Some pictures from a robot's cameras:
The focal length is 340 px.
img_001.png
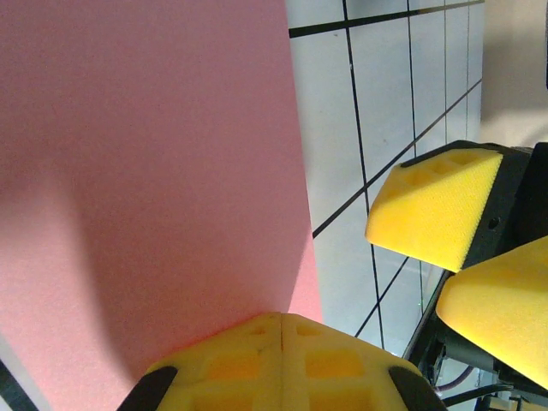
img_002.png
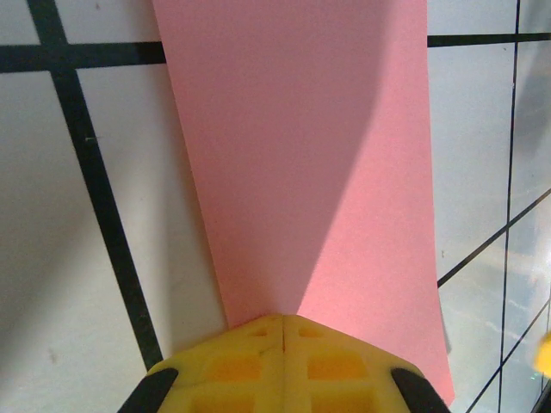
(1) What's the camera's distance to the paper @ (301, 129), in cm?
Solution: 9.0 cm
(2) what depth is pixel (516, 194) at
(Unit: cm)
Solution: 19.7 cm
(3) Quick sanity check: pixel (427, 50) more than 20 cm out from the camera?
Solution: nope
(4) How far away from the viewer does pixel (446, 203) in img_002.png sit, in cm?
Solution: 14.5 cm
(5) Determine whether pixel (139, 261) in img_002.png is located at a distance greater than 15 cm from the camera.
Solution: nope
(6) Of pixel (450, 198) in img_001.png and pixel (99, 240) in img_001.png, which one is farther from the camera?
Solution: pixel (450, 198) in img_001.png
